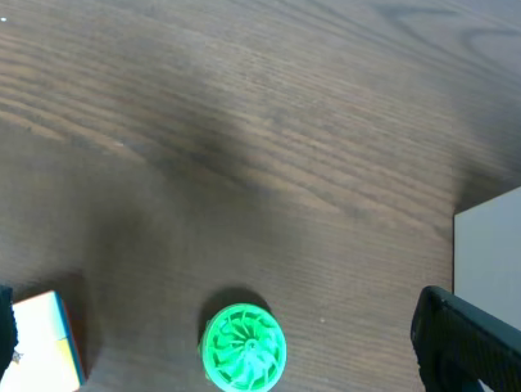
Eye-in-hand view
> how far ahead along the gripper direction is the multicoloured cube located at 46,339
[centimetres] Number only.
7.6
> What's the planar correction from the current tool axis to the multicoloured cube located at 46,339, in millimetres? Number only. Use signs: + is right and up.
(-81, -100)
